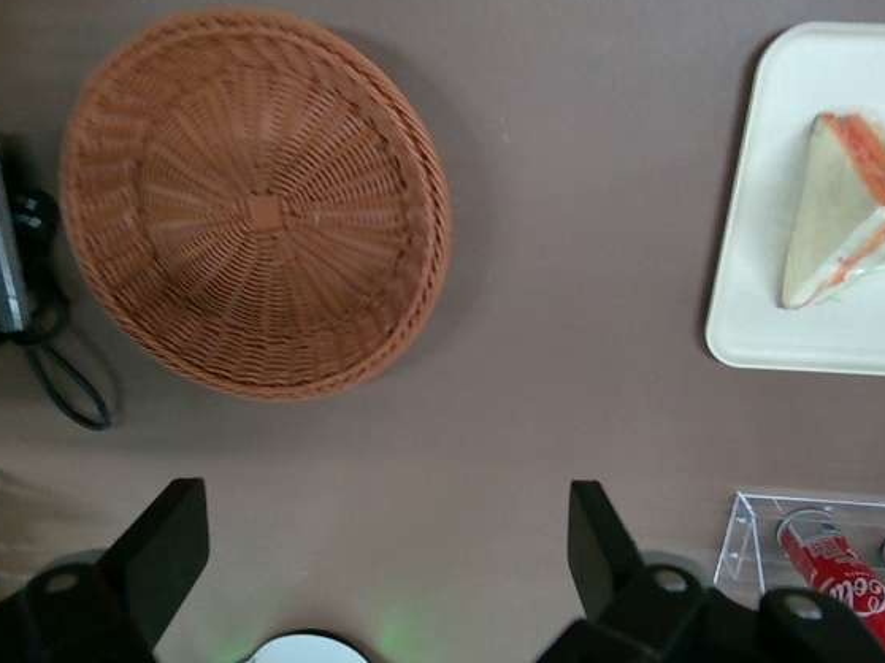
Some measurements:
Which direction, right or left, would a robot push the basket seen at (x=256, y=191) to get it to the tray seen at (x=876, y=68)? Return JSON.
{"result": "right"}

Is the basket seen at (x=256, y=191) narrow enough for a parallel gripper with a 60 cm stroke? Return JSON.
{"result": true}

The basket seen at (x=256, y=191) is the goal: which vertical direction on screen gets the tray seen at (x=876, y=68) there? Return JSON.
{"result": "down"}

